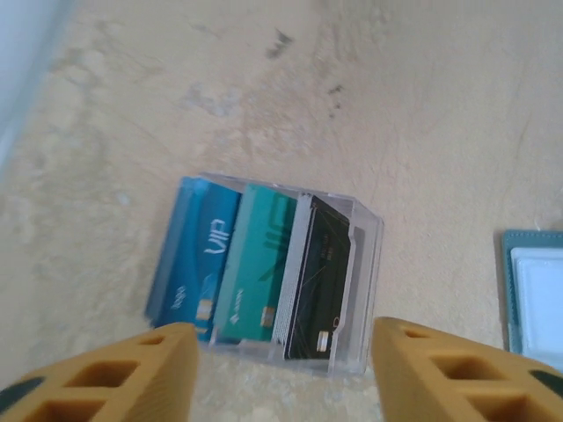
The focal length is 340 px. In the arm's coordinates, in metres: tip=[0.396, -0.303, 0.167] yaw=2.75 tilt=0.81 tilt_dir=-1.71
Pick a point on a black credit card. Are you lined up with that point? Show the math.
Black credit card: pixel (318, 307)
Spot straight below the gripper: (331, 328)
Gap right in the picture ≈ -0.006 m
Gap up in the picture ≈ 0.013 m
Picture right, in the arm's axes = (cos(yaw), sin(yaw)) = (cos(2.75), sin(2.75)) = (-0.924, 0.382)
Picture up, in the arm's axes = (-sin(yaw), cos(yaw)) = (-0.382, -0.924)
Move = gap right · picture right + gap up · picture up = -0.006 · (-0.924, 0.382) + 0.013 · (-0.382, -0.924) = (0.001, -0.014) m
Goal = tip + move = (0.396, -0.303) + (0.001, -0.014) = (0.397, -0.317) m
Distance to move = √(0.001² + (-0.014)²) = 0.014 m
Lined up (within 0.02 m)? 0.014 < 0.02, so yes
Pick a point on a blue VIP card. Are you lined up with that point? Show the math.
Blue VIP card: pixel (188, 276)
Spot straight below the gripper: (331, 328)
Gap right in the picture ≈ -0.077 m
Gap up in the picture ≈ 0.029 m
Picture right, in the arm's axes = (cos(yaw), sin(yaw)) = (cos(2.75), sin(2.75)) = (-0.924, 0.382)
Picture up, in the arm's axes = (-sin(yaw), cos(yaw)) = (-0.382, -0.924)
Move = gap right · picture right + gap up · picture up = -0.077 · (-0.924, 0.382) + 0.029 · (-0.382, -0.924) = (0.060, -0.056) m
Goal = tip + move = (0.396, -0.303) + (0.060, -0.056) = (0.456, -0.359) m
Distance to move = √(0.060² + (-0.056)²) = 0.082 m
Lined up (within 0.02 m)? 0.082 ≥ 0.02, so no
